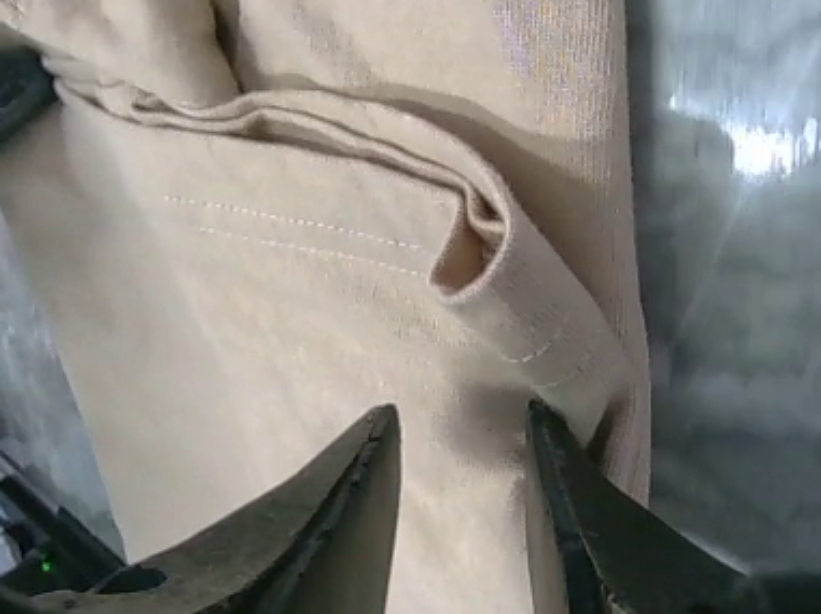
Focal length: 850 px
How far does the arm still need to advance before the fingertips are even with the wrinkled tan cloth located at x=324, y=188 (centimeters)? Digits only. 3.4
The wrinkled tan cloth sideways from the fingers: how far (centimeters)? Digits only. Use signs: + is left. 2.5
